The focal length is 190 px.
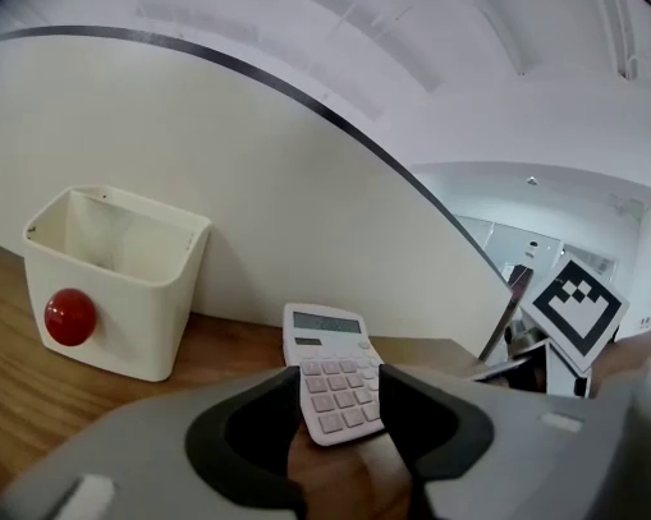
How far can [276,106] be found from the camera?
167mm

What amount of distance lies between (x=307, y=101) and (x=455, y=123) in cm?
274.8

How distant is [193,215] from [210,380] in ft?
0.478

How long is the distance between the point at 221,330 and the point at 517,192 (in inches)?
150.30

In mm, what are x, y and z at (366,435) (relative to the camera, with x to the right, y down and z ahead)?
(30, 146, 122)

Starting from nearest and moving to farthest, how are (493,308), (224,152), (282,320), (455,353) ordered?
(224,152) → (282,320) → (455,353) → (493,308)

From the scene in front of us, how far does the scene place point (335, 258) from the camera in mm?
245

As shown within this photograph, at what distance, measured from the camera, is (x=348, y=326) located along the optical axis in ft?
0.798

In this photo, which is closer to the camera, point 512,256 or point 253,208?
point 253,208

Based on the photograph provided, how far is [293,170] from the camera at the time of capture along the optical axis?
194mm

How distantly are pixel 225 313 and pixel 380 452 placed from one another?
0.210 m

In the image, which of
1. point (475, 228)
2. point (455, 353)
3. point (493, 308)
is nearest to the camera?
point (455, 353)

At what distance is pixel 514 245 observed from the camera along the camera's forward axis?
7.714 ft

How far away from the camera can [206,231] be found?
0.163 meters

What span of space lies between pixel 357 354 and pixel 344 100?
429.0 centimetres

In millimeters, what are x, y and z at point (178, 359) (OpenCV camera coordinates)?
(-126, 81, 132)

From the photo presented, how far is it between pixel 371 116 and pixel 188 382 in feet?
13.932

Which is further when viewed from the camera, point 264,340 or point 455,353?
point 455,353

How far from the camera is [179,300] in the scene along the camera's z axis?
11.8cm

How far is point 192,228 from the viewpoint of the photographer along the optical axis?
0.150 meters

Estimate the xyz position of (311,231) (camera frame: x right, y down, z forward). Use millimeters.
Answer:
(-16, -32, 222)

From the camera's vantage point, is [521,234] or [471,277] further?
[521,234]

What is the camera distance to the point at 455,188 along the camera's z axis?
3.068 m
